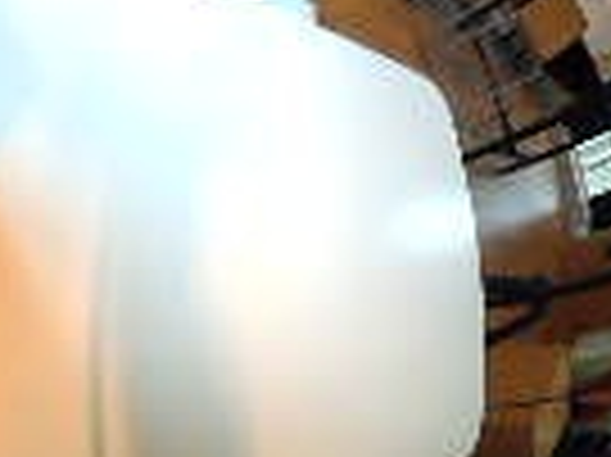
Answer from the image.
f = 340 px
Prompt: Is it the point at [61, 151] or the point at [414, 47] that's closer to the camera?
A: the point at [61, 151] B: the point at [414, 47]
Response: A

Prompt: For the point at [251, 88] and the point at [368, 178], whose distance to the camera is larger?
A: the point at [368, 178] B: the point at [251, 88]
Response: A

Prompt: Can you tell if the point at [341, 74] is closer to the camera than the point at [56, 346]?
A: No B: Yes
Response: A

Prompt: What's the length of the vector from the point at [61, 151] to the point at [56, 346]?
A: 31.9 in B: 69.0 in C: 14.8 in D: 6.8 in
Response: D

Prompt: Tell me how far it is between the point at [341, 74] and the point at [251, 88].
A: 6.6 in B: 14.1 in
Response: A

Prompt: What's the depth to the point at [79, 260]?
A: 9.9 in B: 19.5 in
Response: A

